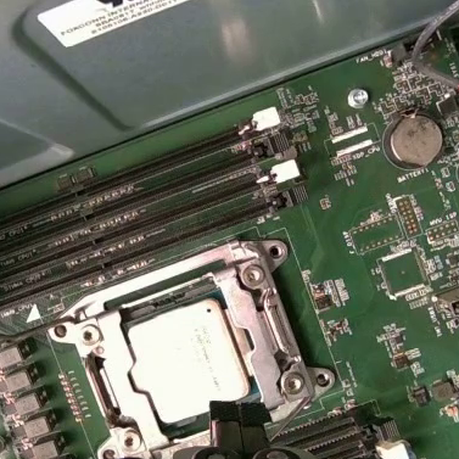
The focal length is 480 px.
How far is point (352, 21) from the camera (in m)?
0.152
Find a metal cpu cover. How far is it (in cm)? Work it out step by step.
Pixel: (162, 363)
Edge pixels: (94, 389), (287, 319)
Size in the image = √((287 - 94)² + (389 - 319)²) = 205 px
True size ≈ 8.2 cm
Depth = focal length × true size / size in the image = 480 × 8.2 / 205 = 19.2 cm
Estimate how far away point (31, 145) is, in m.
0.164
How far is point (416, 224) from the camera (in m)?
0.193
